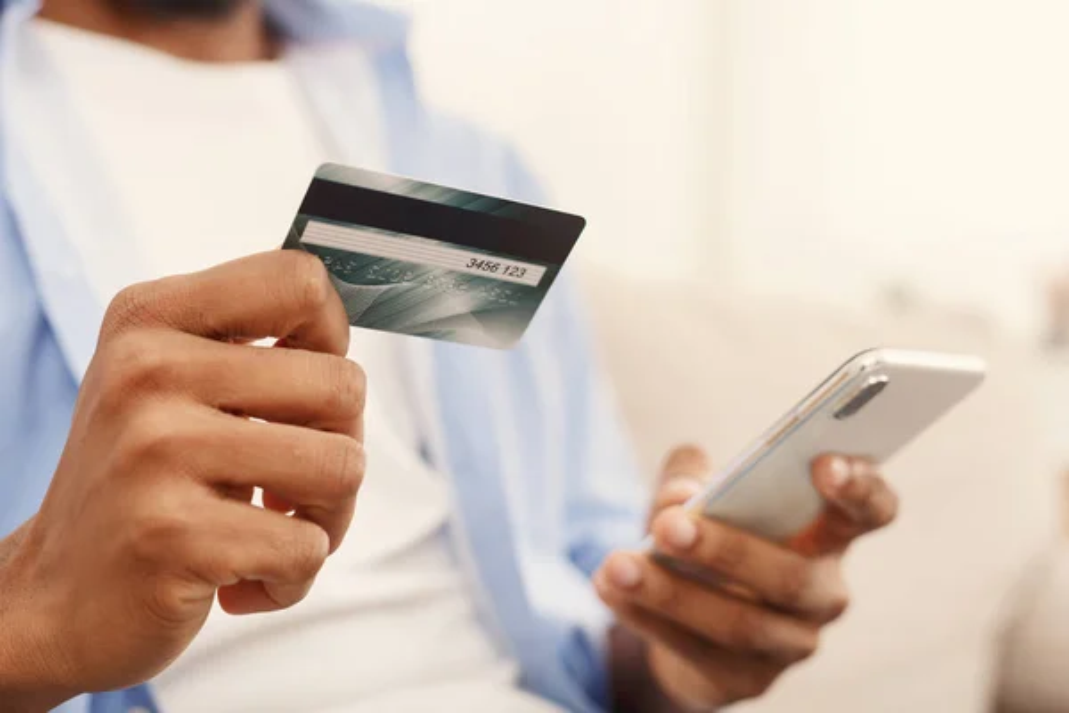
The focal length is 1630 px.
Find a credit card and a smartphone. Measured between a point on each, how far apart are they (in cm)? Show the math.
Credit card: at (433, 254), depth ~ 48.3 cm
Smartphone: at (843, 428), depth ~ 62.3 cm
Gap across the image ~ 15.9 cm
Depth gap = 62.3 - 48.3 = 14.0 cm
Distance = sqrt(gap across the image**2 + depth gap**2) = sqrt(15.9**2 + 14.0**2) = 21.2 cm
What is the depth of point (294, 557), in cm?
46.9
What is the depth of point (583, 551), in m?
0.87
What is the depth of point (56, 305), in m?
0.62
